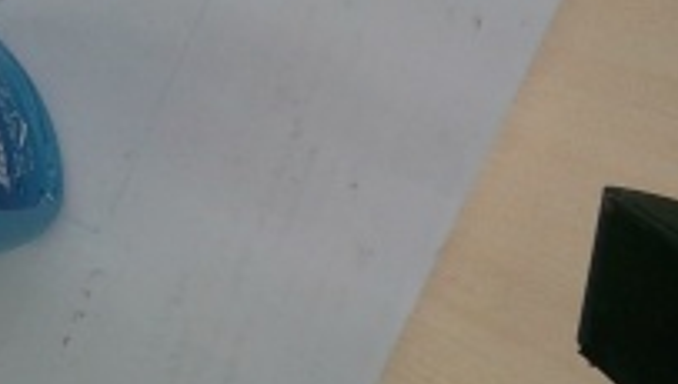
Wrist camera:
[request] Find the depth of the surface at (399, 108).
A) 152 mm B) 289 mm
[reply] B
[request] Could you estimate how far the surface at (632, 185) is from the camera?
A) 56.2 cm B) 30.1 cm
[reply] B
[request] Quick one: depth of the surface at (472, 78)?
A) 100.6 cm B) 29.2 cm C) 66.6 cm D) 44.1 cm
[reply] B
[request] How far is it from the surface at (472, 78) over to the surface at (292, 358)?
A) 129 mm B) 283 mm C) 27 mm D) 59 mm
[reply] A
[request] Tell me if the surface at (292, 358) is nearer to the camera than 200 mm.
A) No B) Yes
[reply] A
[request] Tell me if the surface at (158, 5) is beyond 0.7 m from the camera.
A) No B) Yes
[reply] A
